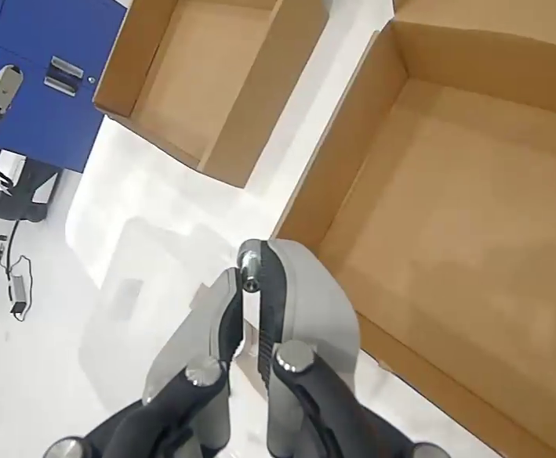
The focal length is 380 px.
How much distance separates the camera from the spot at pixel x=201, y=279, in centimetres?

Around 45.1 centimetres.

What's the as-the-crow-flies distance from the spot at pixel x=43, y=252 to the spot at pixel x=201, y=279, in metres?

Around 2.198 metres.

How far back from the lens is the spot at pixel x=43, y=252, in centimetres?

Around 218.1 centimetres.

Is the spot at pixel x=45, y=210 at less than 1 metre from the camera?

No.

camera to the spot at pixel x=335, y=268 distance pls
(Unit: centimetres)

Around 35.0 centimetres.

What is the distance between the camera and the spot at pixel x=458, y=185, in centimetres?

Around 30.9 centimetres.

